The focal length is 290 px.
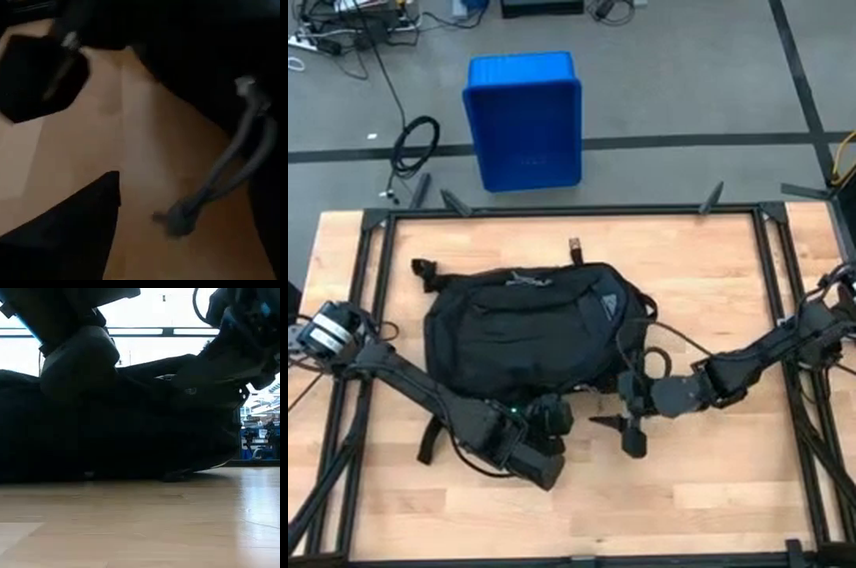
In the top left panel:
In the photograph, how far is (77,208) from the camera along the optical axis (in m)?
0.074

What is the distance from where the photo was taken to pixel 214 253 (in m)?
0.181

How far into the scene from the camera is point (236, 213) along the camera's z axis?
19.7cm

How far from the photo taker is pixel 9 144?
0.295 m

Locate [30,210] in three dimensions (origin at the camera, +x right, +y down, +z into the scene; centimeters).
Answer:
(-8.8, 5.7, 23.5)

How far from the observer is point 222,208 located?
0.660ft

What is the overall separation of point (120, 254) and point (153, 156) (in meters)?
0.085

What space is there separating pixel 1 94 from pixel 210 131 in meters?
0.171

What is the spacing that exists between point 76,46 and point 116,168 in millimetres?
127

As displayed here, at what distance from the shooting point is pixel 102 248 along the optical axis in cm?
8.4

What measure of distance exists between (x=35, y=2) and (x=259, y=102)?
49.7 cm

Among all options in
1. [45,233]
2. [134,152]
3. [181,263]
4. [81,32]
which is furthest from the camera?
[134,152]

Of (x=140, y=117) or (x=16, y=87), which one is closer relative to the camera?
(x=16, y=87)

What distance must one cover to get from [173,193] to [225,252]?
0.184ft

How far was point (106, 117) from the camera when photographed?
0.955 ft

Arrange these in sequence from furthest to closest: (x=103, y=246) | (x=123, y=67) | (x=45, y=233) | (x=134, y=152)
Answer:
(x=123, y=67) > (x=134, y=152) > (x=103, y=246) > (x=45, y=233)

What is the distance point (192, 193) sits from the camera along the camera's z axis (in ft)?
0.702

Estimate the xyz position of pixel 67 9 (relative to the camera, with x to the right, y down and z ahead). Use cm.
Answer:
(-3.3, -6.0, 13.2)

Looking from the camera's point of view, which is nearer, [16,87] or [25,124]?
[16,87]

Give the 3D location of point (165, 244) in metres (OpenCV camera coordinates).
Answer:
(0.018, 0.070, 0.193)

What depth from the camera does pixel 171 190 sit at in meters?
0.219

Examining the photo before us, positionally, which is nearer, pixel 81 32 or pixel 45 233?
pixel 45 233

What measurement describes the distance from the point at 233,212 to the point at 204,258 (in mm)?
38
